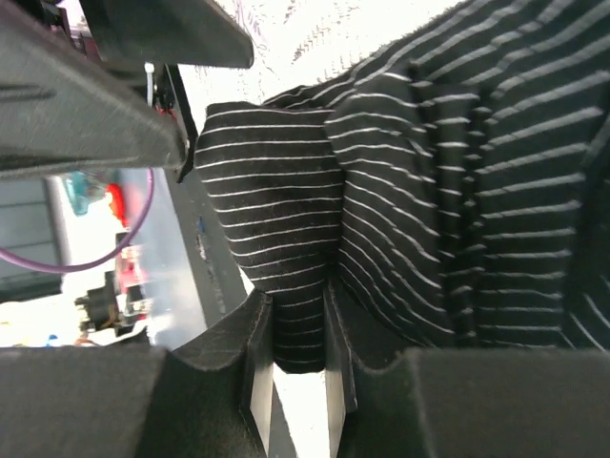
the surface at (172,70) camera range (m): 0.313
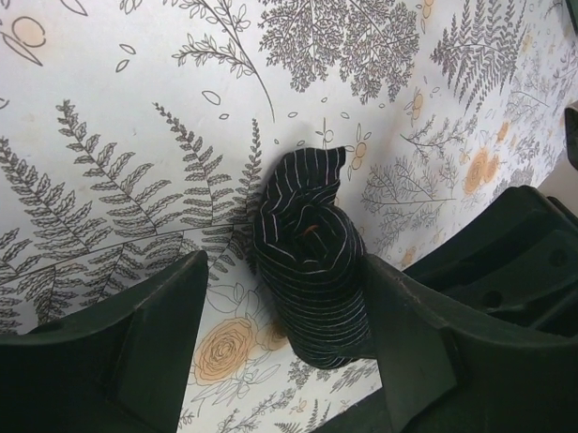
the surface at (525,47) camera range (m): 0.334
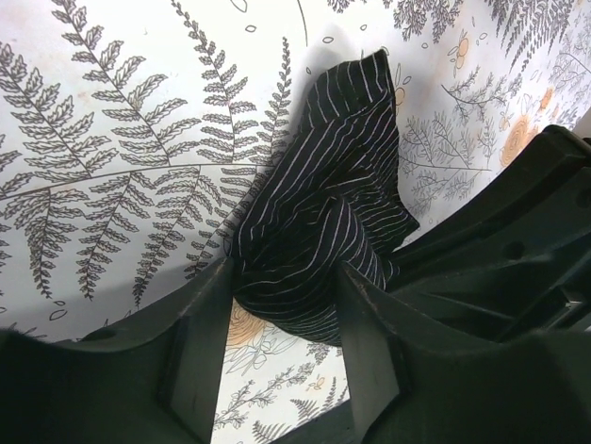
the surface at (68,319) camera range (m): 0.119
